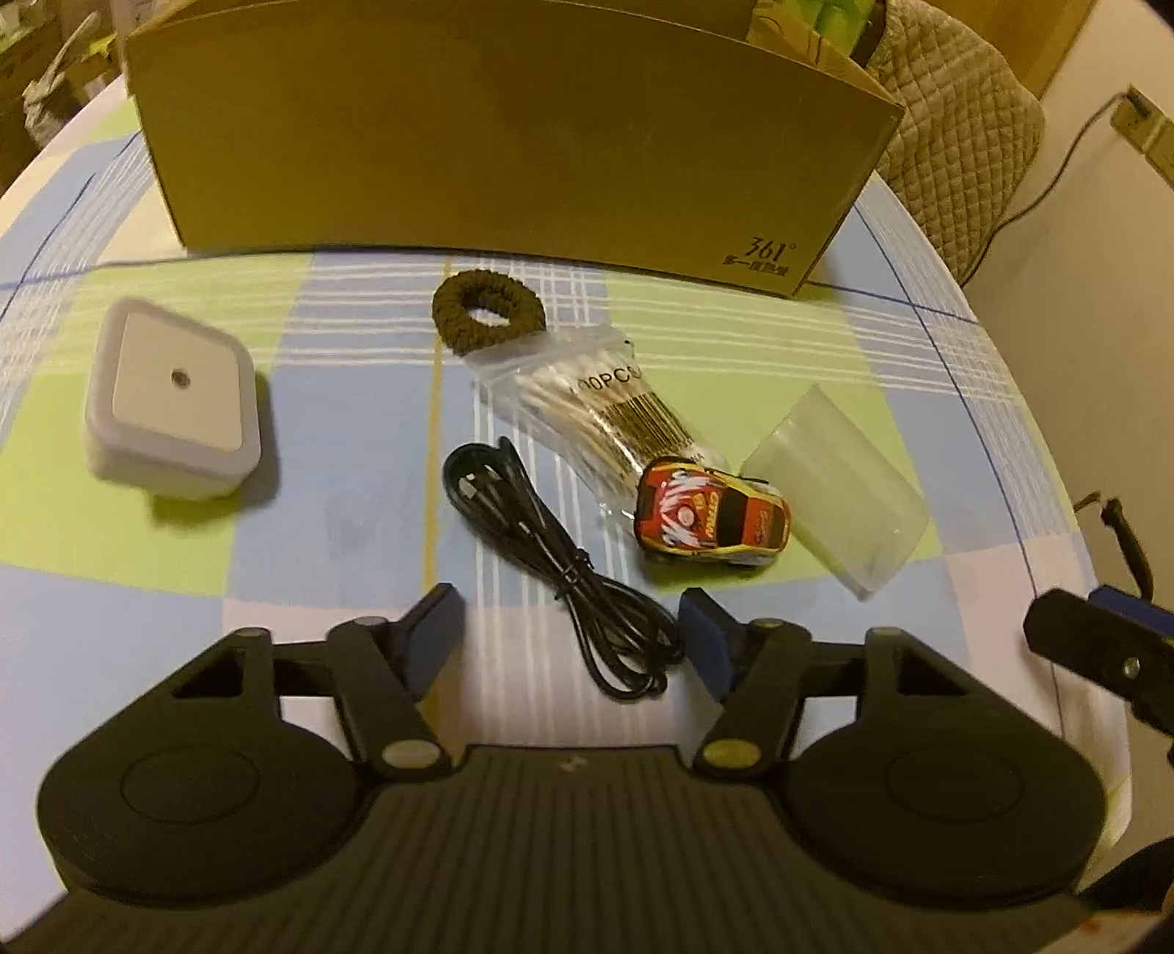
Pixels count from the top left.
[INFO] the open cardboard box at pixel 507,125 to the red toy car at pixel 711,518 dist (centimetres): 16.6
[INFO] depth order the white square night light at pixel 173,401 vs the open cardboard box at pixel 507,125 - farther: open cardboard box
